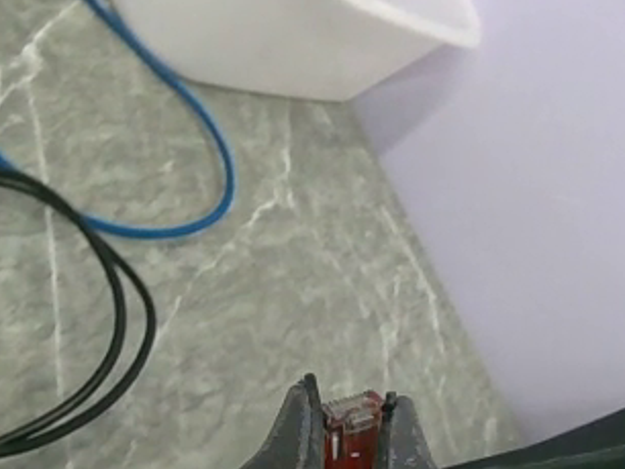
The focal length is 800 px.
Taking depth into account, the spot at pixel (x=481, y=184) and the spot at pixel (x=427, y=198) are 2.3 inches apart.
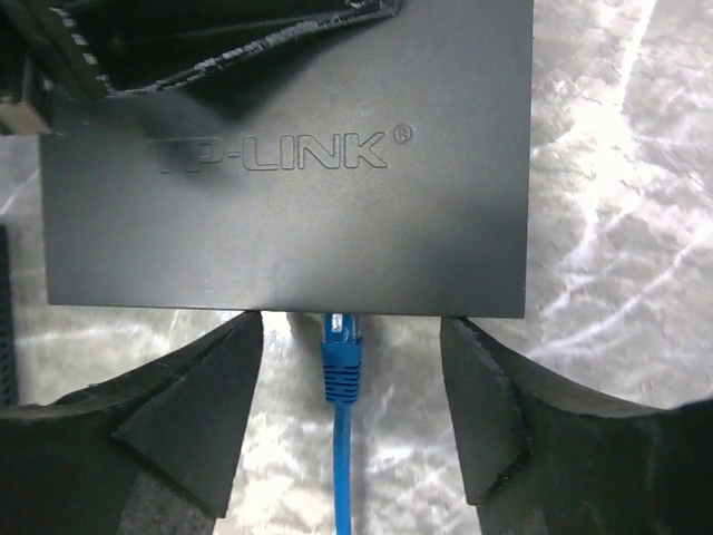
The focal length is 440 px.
Taking depth into account, the spot at pixel (x=232, y=376) and the spot at pixel (x=657, y=122) are 6.0 inches apart.
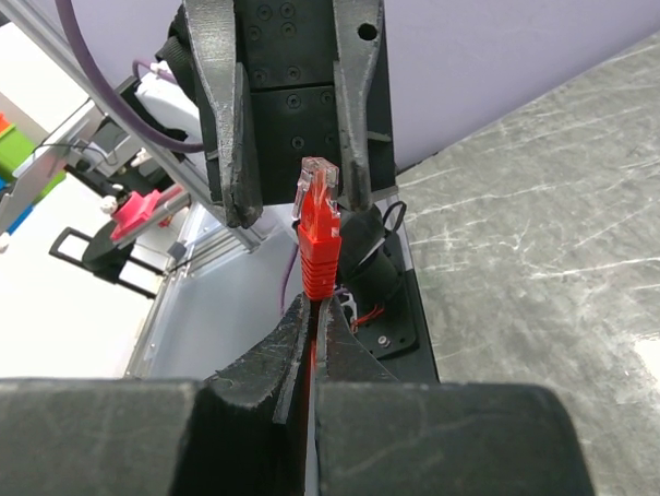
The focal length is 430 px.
Taking depth into account, the spot at pixel (x=644, y=457) and the spot at pixel (x=631, y=103) are 16.4 inches apart.
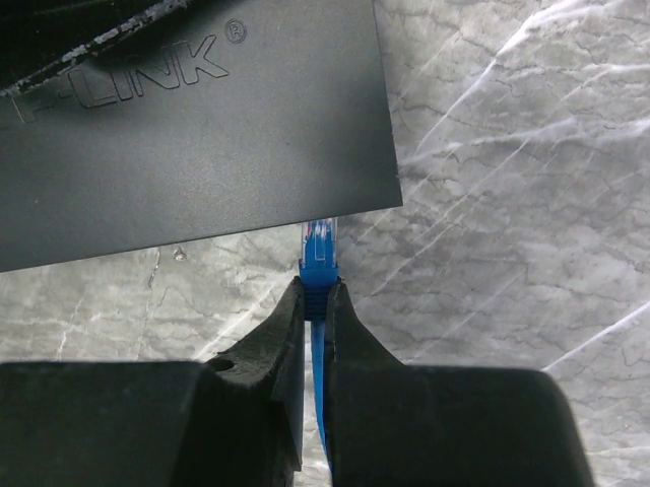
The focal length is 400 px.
Taking depth into account, the spot at pixel (x=396, y=100) and the spot at pixel (x=406, y=362) are 4.1 inches apart.
